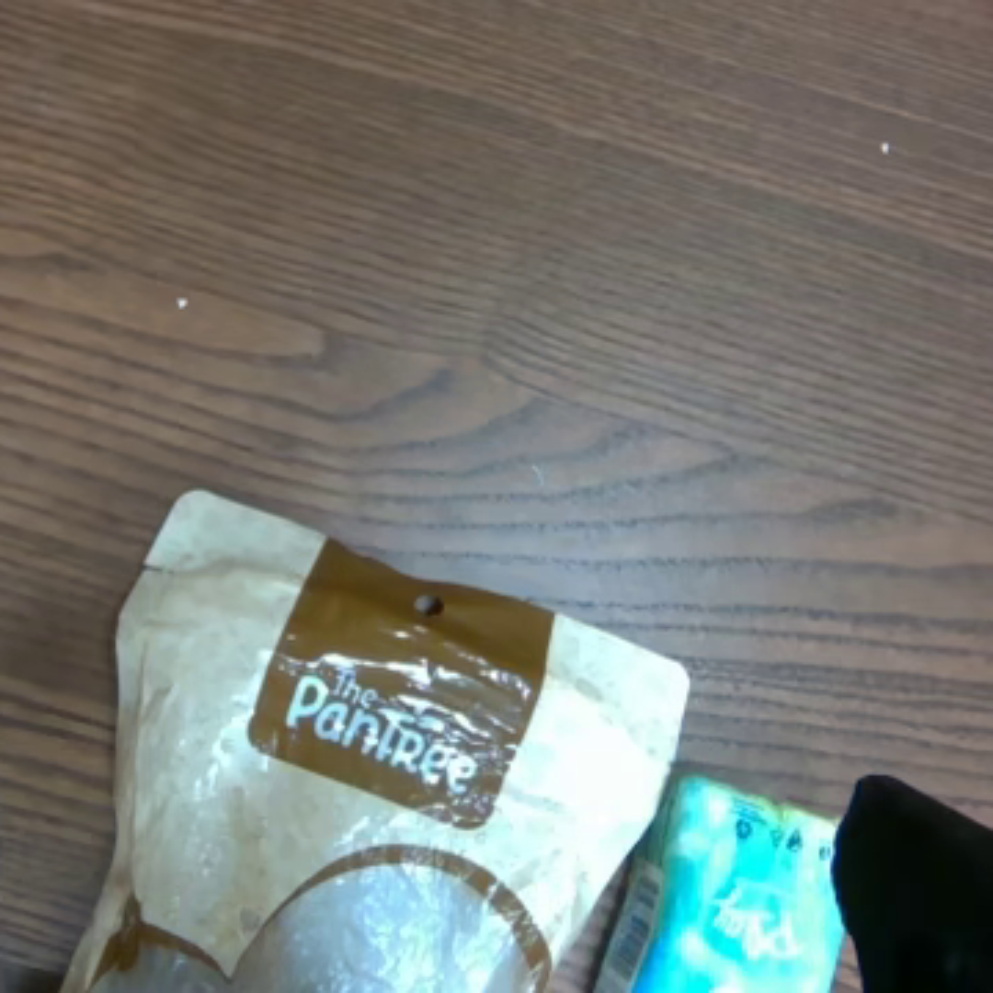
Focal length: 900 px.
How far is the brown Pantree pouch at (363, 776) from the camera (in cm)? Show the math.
Physical size ≈ 14.2 cm
Edges: (118, 739), (650, 821)
Apparent size = √((650 − 118)² + (821 − 739)²) = 538 px
Depth = focal length × physical size / apparent size = 900 × 14.2 / 538 = 23.8 cm
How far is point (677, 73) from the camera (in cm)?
29.9
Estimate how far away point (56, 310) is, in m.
0.265
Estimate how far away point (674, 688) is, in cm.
25.6
